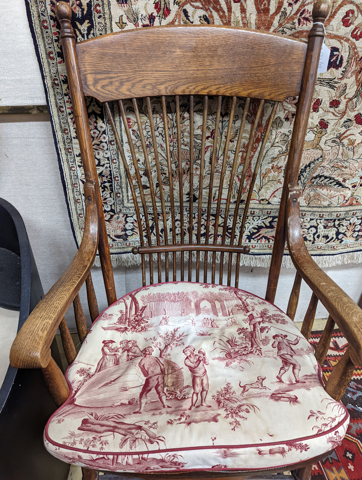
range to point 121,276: 116 cm
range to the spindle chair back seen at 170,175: 86 cm
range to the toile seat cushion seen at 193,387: 66 cm
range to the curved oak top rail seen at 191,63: 77 cm
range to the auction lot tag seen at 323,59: 83 cm
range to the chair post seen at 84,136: 78 cm
